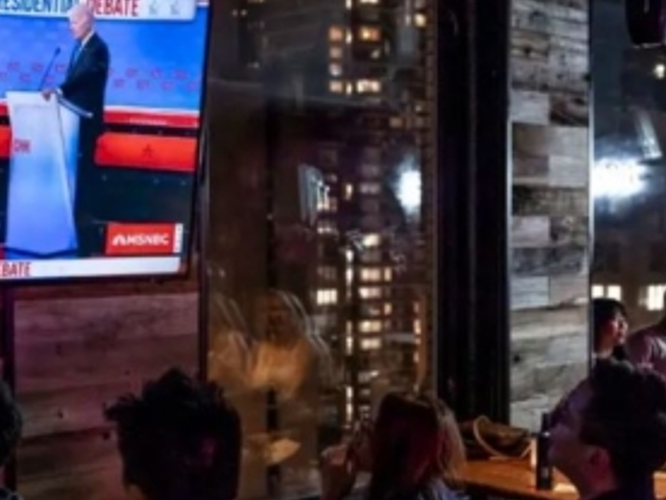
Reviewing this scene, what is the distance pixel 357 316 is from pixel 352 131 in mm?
705

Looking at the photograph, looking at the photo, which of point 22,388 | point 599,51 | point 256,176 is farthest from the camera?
point 599,51

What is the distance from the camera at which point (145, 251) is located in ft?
10.8

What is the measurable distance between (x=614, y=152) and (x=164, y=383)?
4.65 meters

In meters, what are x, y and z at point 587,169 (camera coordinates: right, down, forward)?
(1.10, -0.35, 5.57)

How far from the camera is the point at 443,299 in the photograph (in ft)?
16.7

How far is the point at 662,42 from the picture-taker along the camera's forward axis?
5.26 metres

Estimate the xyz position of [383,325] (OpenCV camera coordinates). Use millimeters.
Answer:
(194, 296, 4961)

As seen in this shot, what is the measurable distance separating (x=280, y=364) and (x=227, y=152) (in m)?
0.82

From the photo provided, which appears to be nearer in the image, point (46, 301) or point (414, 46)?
point (46, 301)

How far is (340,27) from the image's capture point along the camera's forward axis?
15.4 feet

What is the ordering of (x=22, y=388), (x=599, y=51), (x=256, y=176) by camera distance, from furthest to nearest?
1. (x=599, y=51)
2. (x=256, y=176)
3. (x=22, y=388)

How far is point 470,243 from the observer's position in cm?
509

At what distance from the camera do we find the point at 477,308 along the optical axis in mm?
5099

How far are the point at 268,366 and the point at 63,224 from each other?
1.52 m

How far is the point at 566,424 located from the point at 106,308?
1673mm

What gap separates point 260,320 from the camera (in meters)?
4.41

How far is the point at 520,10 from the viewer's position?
5126mm

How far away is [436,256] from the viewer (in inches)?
200

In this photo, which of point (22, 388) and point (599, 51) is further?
point (599, 51)

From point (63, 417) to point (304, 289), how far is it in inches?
51.1

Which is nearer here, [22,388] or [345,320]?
[22,388]

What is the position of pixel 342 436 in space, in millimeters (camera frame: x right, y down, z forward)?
(33, 701, 4768)
